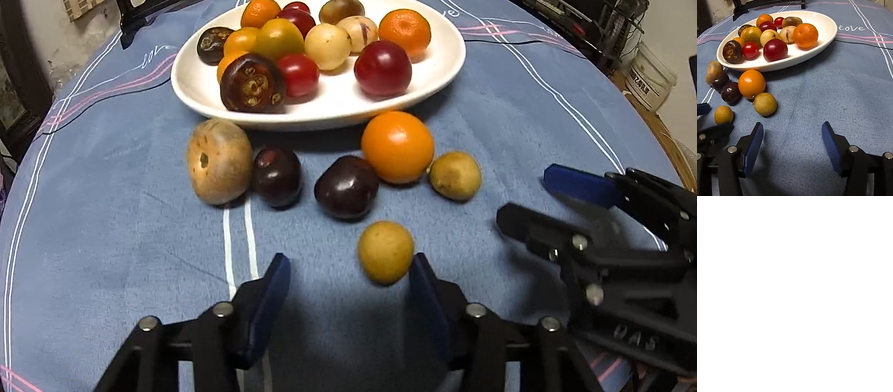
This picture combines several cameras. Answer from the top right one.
teleop here, will the yellow-brown fruit at (765,104) fit between the pads at 6 cm open?
a) No
b) Yes
b

